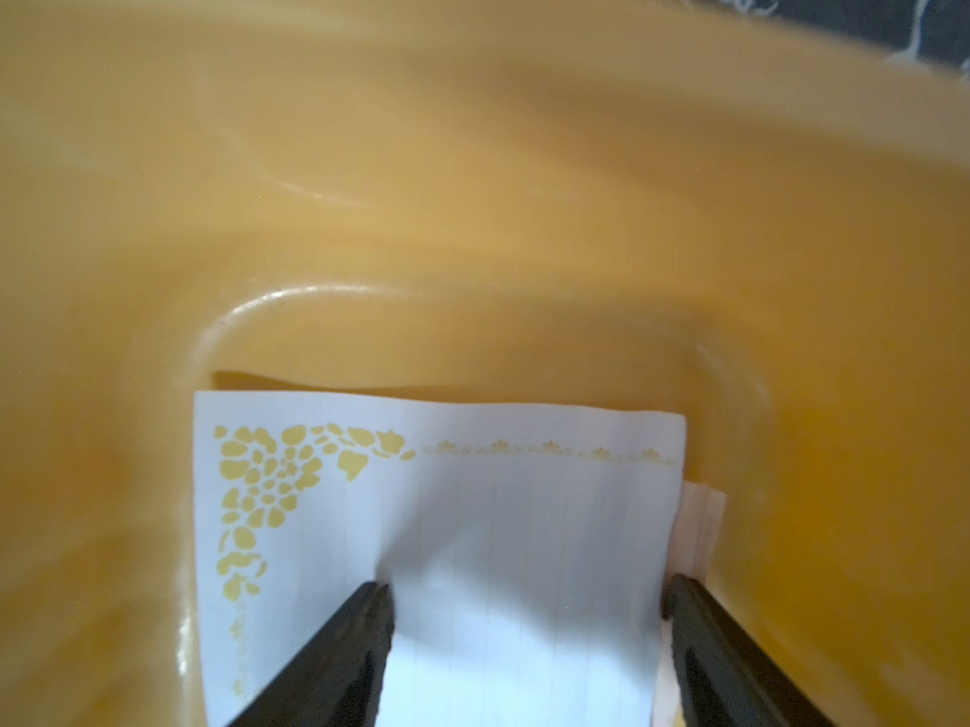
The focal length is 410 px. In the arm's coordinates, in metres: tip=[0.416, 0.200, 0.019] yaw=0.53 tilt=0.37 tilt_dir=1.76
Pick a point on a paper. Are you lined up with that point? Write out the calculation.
Paper: pixel (506, 508)
Spot straight below the gripper: (534, 600)
Error right in the image ~ -0.007 m
Error up in the image ~ 0.022 m
Image right, in the arm's axes = (cos(yaw), sin(yaw)) = (cos(0.53), sin(0.53)) = (0.863, 0.506)
Image up, in the arm's axes = (-sin(yaw), cos(yaw)) = (-0.506, 0.863)
Move = error right * image right + error up * image up = -0.007 * (0.863, 0.506) + 0.022 * (-0.506, 0.863) = (-0.017, 0.015) m
New position = tip + move = (0.416, 0.200) + (-0.017, 0.015) = (0.399, 0.215) m
Distance to move = sqrt((-0.017)**2 + 0.015**2) = 0.023 m
Lined up (within 0.02 m)? 0.023 >= 0.02, so no
